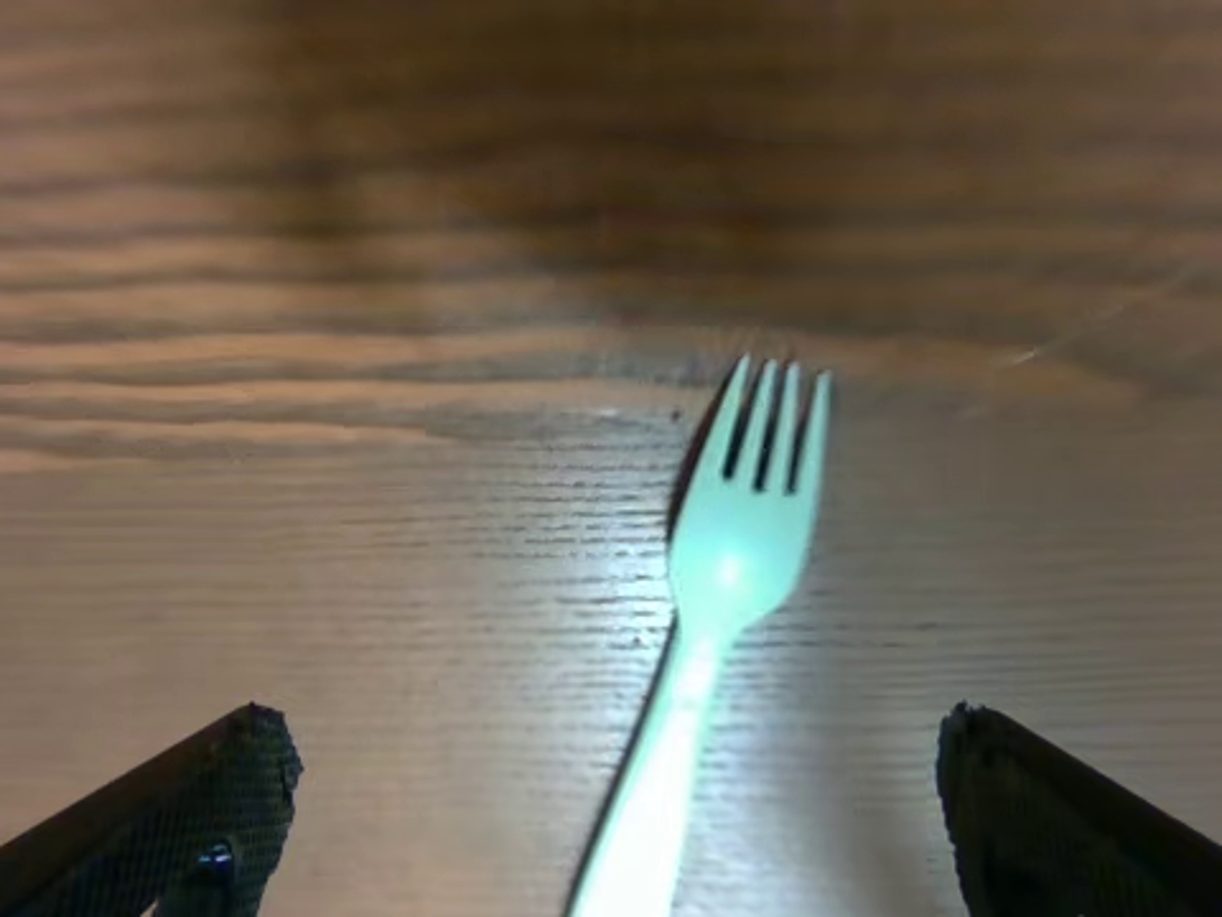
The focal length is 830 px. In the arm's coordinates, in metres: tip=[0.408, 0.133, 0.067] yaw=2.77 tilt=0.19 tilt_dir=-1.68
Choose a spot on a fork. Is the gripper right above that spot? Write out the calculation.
Fork: at (716, 592)
Going straight down, the gripper lands at: (622, 521)
Offset right in the picture ≈ 0.019 m
Offset up in the picture ≈ -0.011 m
Picture right, in the arm's axes = (cos(yaw), sin(yaw)) = (cos(2.77), sin(2.77)) = (-0.932, 0.363)
Picture up, in the arm's axes = (-sin(yaw), cos(yaw)) = (-0.363, -0.932)
Move = offset right × picture right + offset up × picture up = 0.019 × (-0.932, 0.363) + (-0.011) × (-0.363, -0.932) = (-0.014, 0.017) m
New position = tip + move = (0.408, 0.133) + (-0.014, 0.017) = (0.394, 0.150) m
Length of the move = √((-0.014)² + 0.017²) = 0.022 m
Lined up (within 0.02 m)? 0.022 ≥ 0.02, so no
